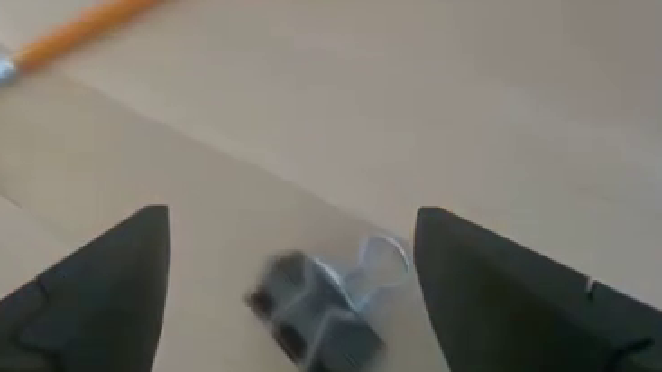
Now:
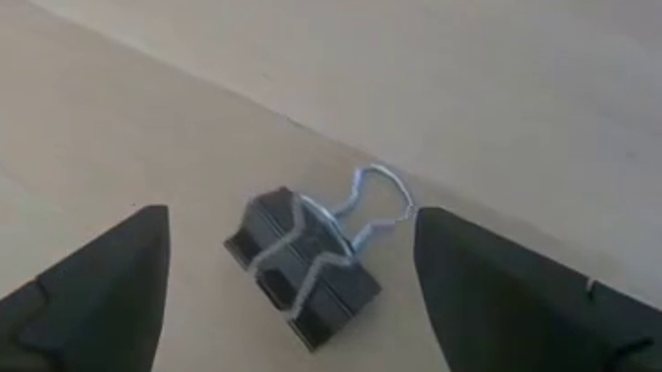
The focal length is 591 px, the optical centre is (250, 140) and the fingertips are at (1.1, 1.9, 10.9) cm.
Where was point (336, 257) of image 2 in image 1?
[343, 312]
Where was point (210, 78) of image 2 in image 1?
[237, 154]
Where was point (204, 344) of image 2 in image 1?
out of view
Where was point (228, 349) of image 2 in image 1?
out of view
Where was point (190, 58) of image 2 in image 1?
[221, 137]
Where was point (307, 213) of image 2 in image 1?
[317, 274]
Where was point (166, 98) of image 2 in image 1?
[199, 171]
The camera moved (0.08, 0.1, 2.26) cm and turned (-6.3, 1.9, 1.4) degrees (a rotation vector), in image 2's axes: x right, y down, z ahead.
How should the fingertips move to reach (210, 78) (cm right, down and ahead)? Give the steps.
Same point in image 1: (237, 154)
Lens distortion: small
Without the rotation = (237, 154) rotated by (6.3, -1.9, -1.4) degrees = (217, 89)
Disparity in y = 89 − 78 = 11 px
Pixels from centre = 89 − 140 = -51 px
Depth = (focal length × move down − pixels from centre × move ahead) / disparity = (591 × 0.1 − (-51) × 2.26) / 11 = (59.1 − (-115.26)) / 11 = 174.36 / 11 = 15.9 cm
Right of the camera = (x − centre x) × depth / focal length = (210 − 250) × 15.9 / 591 = -1.1 cm
Down from the camera = (y − centre y) × depth / focal length = (78 − 140) × 15.9 / 591 = -1.7 cm
From the fingertips = (right, down, depth) − fingertips = (-1.1, -1.7, 15.9) − (1.1, 1.9, 10.9) = (-2.2, -3.6, 5.0) cm
Would the fingertips close on that exact spot? no
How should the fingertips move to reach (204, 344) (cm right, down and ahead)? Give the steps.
Same point in image 1: out of view, so can't triangulate
Estimated depth ≈ 14.4 cm
Right of the camera = (x − centre x) × depth / focal length = (204 − 250) × 14.4 / 591 = -1.1 cm
Down from the camera = (y − centre y) × depth / focal length = (344 − 140) × 14.4 / 591 = 5.0 cm
From the fingertips = (right, down, depth) − fingertips = (-1.1, 5.0, 14.4) − (1.1, 1.9, 10.9) = (-2.2, 3.1, 3.5) cm
Would the fingertips close on that exact spot? no
